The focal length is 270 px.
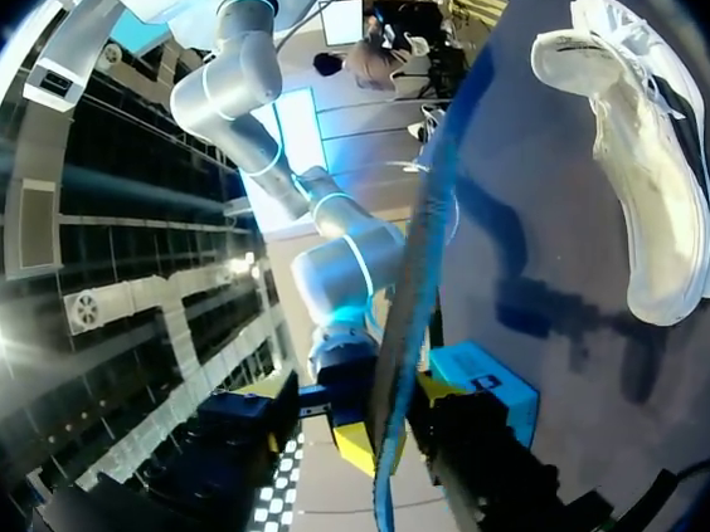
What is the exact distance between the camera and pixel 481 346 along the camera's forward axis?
2.097 feet

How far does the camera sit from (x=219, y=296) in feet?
18.45

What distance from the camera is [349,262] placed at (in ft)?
1.19

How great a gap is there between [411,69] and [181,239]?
5.17 metres

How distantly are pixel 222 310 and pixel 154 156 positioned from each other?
3.80 m

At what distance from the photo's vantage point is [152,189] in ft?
12.87

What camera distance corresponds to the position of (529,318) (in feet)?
1.32

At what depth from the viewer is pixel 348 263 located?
1.190ft

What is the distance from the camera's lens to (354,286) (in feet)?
1.19

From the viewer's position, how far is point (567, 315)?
294 mm

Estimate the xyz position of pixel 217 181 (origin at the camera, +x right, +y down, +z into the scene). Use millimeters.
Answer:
(-3387, -2096, 5709)

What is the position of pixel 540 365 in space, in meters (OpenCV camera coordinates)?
(0.329, 0.173, 0.363)

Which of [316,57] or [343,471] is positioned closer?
[316,57]

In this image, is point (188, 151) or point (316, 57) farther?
point (188, 151)

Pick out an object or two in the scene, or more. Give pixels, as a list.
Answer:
- insole (418, 266)

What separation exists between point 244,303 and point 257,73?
6.93 meters

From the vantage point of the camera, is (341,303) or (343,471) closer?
(341,303)

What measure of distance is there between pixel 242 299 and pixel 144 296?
116.72 inches
